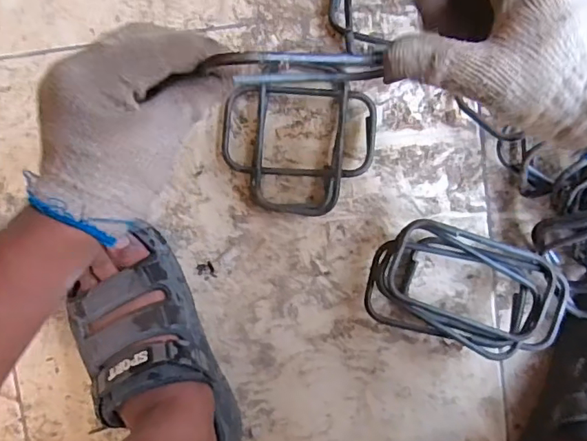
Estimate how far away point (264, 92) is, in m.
0.480
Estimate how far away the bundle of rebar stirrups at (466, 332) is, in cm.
49.0
